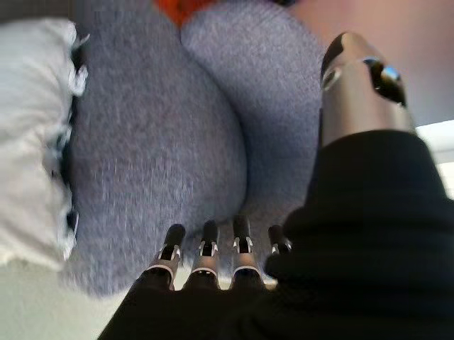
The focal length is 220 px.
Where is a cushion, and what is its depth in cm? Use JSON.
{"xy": [40, 81], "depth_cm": 35.4}
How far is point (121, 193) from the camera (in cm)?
38.7
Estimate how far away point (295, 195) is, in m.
0.74
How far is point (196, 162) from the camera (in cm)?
56.0
